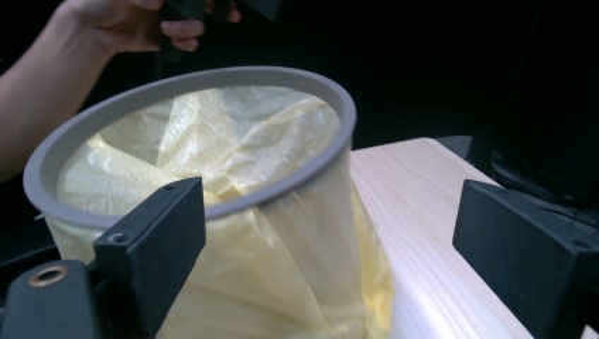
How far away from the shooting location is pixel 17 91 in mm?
340

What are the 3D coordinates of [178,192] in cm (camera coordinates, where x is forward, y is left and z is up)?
(8.4, 3.3, -0.6)

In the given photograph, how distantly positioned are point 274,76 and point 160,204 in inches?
8.60

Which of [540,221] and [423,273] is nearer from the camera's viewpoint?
[540,221]

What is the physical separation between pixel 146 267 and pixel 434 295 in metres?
0.393

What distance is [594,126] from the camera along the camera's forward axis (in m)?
1.252

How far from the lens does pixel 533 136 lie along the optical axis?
145.9cm

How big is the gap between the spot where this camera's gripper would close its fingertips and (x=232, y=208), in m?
0.050

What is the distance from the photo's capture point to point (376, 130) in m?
1.493

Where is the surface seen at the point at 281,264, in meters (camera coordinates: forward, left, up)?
(0.155, 0.009, -0.048)

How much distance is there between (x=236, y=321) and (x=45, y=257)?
40.7 cm

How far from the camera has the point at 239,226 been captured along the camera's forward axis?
0.141 m

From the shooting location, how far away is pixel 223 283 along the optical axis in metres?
0.150

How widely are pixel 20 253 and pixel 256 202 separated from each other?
456 millimetres

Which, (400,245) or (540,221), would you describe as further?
(400,245)

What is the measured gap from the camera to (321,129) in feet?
0.781

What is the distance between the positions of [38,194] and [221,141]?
132mm

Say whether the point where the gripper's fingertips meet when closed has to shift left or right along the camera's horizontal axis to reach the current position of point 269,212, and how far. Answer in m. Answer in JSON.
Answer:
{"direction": "left", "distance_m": 0.023}

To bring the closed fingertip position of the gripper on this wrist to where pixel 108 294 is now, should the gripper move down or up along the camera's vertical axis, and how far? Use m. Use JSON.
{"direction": "down", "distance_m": 0.018}

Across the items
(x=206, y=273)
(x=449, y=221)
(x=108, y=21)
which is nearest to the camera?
(x=206, y=273)

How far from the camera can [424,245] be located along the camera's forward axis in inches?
17.52

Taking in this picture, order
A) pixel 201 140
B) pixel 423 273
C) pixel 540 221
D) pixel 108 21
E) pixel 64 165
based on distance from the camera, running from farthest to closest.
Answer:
pixel 423 273, pixel 108 21, pixel 201 140, pixel 64 165, pixel 540 221

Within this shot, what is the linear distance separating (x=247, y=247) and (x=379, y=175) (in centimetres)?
48.4

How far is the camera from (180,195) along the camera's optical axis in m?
0.083

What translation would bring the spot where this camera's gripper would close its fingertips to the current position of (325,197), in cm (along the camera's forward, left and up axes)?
(6.1, -0.6, -0.9)

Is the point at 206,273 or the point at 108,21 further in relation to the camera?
the point at 108,21

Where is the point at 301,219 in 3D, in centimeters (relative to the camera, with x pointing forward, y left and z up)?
(16.2, -0.1, -2.7)
